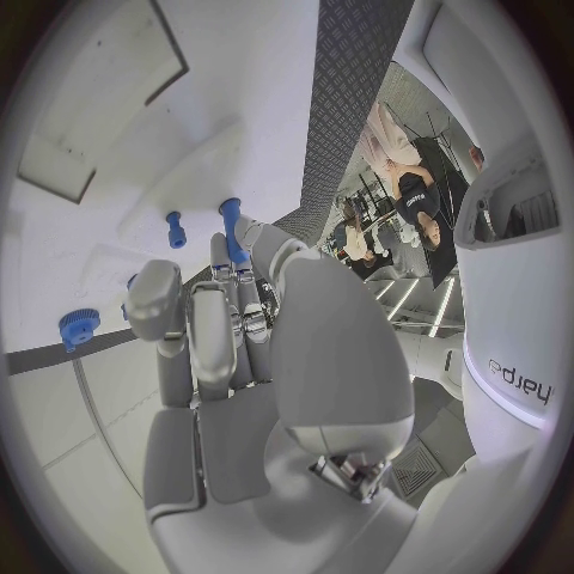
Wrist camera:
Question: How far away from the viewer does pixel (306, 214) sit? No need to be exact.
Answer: That's 285 millimetres.

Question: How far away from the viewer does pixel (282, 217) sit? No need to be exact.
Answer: That's 240 millimetres.

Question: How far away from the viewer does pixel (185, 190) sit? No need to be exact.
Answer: That's 91 millimetres.

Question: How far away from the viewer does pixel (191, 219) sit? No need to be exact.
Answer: That's 119 millimetres.

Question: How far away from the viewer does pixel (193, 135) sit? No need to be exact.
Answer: That's 64 millimetres.

